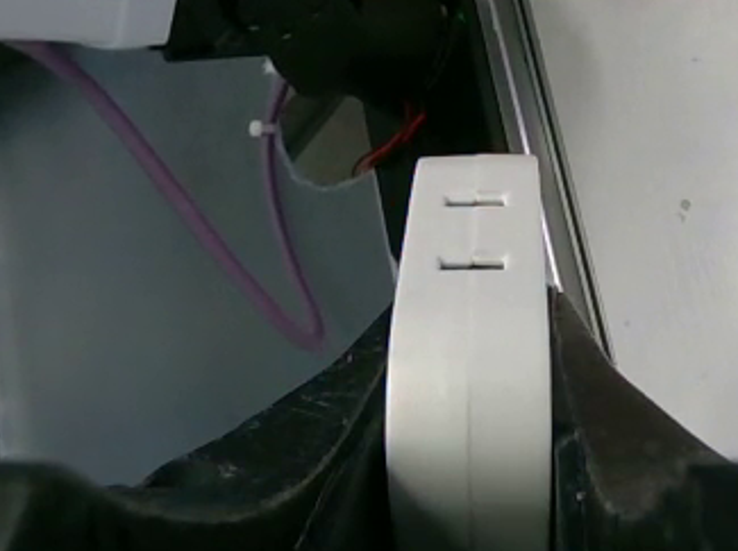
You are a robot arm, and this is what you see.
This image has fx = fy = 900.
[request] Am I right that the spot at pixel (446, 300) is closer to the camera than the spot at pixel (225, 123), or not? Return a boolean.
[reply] true
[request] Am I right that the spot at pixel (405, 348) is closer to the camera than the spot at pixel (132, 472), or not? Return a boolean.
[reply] true
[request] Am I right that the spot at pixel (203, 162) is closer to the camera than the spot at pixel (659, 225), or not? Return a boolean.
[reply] false
